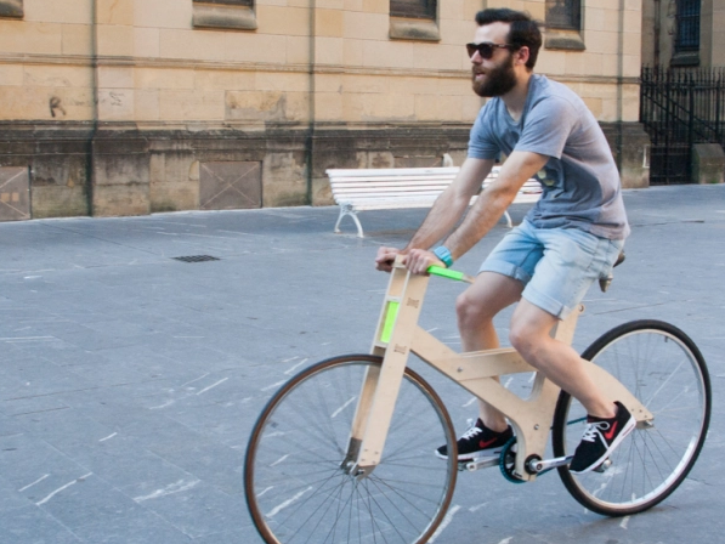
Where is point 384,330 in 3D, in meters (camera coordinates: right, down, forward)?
(0.07, 0.20, 3.91)

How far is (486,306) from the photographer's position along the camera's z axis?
422 centimetres

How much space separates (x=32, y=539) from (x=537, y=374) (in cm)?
193

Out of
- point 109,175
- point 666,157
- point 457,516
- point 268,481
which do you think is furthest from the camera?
point 666,157

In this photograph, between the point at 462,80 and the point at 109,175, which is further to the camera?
the point at 462,80

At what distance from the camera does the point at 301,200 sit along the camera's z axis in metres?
17.9

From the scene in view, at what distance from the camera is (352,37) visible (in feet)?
59.9

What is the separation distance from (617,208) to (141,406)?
2987 millimetres

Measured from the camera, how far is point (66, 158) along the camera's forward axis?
50.7 feet

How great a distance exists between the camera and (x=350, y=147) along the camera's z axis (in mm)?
18181

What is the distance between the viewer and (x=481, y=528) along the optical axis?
4476 millimetres

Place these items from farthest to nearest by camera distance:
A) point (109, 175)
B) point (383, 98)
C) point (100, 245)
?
1. point (383, 98)
2. point (109, 175)
3. point (100, 245)

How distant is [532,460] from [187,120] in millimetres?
13019

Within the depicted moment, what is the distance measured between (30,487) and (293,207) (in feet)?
42.2

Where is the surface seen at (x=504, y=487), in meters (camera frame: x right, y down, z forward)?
(0.61, 0.92, 5.00)

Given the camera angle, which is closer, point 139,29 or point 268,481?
point 268,481

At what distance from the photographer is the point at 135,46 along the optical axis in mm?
16035

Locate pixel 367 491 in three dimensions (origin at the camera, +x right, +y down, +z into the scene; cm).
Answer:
(2, 75, 407)

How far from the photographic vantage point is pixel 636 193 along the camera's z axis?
21362mm

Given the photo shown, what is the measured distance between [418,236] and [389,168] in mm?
14389

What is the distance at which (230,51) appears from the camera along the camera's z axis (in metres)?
17.0

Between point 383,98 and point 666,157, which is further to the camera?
point 666,157

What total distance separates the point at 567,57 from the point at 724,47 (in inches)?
255
